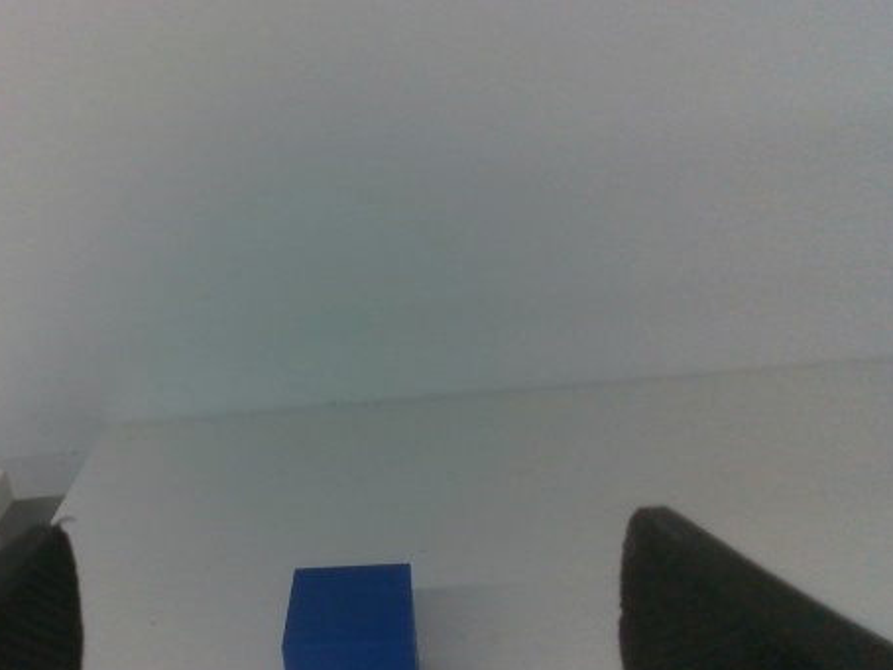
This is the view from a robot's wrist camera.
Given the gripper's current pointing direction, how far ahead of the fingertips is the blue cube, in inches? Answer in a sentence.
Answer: Projected onto the approach axis, the distance from the fingertips to the blue cube comes to 7.1 in.
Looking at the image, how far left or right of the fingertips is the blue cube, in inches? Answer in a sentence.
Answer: The lateral offset of the blue cube from the gripper fingertips is 0.4 in right.
